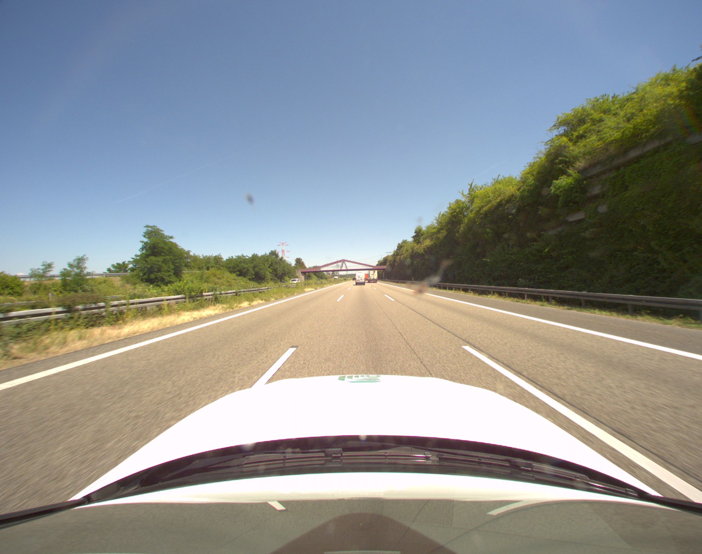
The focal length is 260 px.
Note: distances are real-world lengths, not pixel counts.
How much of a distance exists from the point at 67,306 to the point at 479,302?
17060 mm

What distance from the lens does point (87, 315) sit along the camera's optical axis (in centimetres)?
778

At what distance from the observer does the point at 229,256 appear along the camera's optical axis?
74.1 m

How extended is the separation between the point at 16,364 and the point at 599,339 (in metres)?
12.0

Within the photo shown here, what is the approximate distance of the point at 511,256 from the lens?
837 inches

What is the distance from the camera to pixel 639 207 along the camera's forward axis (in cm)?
1205

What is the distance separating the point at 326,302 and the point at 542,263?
1485cm

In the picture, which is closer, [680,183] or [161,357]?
[161,357]

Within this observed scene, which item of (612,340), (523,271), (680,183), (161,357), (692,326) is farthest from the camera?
(523,271)

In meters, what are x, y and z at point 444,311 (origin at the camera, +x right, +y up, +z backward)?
(3.82, -1.55, -11.38)

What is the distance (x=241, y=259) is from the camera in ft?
248

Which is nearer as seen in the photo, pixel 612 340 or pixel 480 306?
pixel 612 340

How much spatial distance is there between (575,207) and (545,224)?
2698 mm

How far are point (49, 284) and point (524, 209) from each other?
172ft

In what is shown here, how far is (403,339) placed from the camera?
6.36 metres

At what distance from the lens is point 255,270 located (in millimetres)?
79160

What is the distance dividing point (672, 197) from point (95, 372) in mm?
19276

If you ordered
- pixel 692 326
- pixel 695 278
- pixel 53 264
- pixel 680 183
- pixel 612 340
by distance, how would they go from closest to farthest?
pixel 612 340 < pixel 692 326 < pixel 695 278 < pixel 680 183 < pixel 53 264

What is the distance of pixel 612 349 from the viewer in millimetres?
5244

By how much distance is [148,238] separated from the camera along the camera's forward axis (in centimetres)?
4560

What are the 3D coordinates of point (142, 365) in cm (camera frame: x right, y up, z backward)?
(-378, -156, -464)

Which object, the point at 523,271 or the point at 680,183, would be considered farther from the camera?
the point at 523,271

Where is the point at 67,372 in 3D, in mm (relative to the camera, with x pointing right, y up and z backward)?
(-4771, -1588, -4347)
